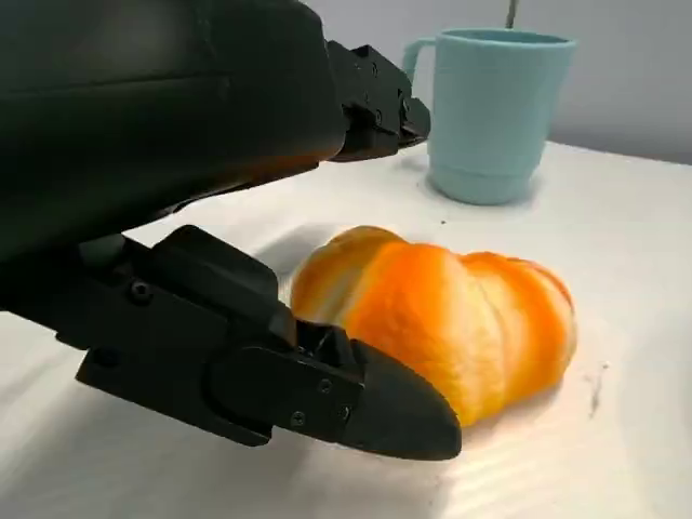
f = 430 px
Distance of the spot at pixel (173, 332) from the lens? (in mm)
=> 78mm.
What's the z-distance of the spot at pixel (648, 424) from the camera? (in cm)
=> 14.6cm.
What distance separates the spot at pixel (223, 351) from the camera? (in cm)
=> 8.1cm.
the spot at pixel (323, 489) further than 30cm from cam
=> No.
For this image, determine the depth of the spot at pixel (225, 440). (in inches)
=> 5.5in.
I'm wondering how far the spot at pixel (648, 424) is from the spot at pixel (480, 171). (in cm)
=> 17.1cm.
